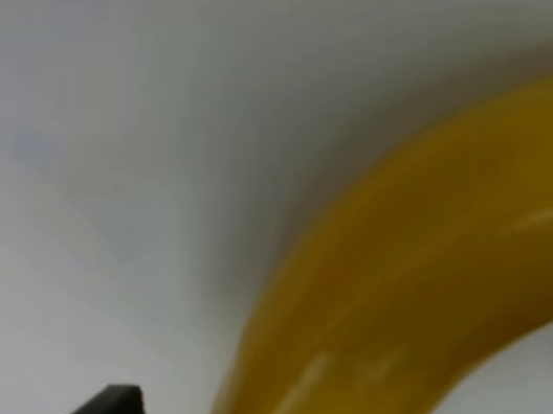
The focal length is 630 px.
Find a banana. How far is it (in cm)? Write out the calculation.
Position in the image: (420, 303)
Endpoints: (357, 182), (491, 354)
Size in the image = sqrt((491 - 357)^2 + (354 - 182)^2) = 218 px
True size: about 3.7 cm
Depth = focal length * true size / size in the image = 630 * 3.7 / 218 = 10.7 cm
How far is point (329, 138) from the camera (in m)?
0.12
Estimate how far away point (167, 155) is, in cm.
12.0
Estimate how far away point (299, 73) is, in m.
0.11
